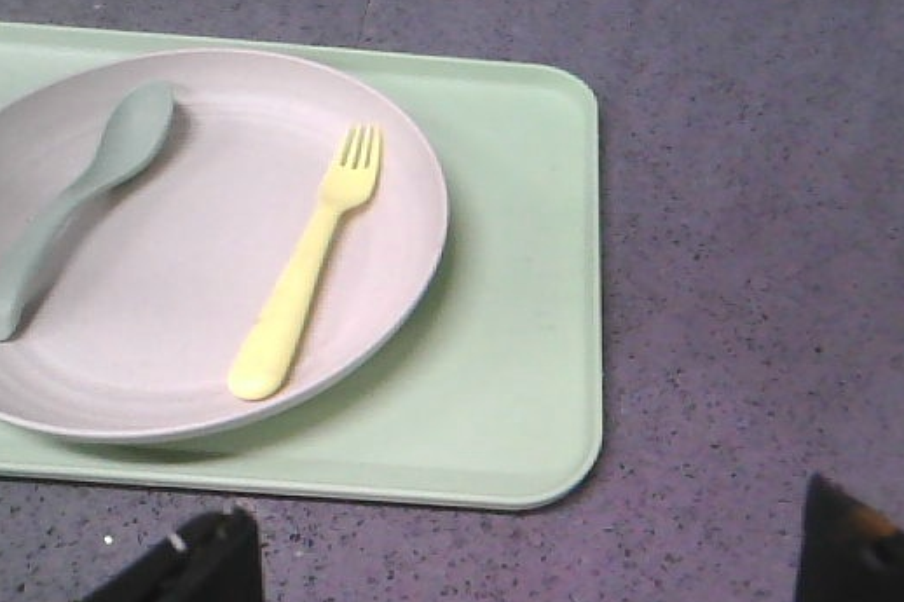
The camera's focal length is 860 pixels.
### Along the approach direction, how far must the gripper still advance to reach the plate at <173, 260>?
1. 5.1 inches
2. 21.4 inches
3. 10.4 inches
3

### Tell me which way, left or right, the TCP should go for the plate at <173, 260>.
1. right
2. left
2

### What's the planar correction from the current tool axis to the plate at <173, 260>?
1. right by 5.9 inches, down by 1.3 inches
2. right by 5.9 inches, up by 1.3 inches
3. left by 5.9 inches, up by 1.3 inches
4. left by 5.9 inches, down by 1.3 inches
4

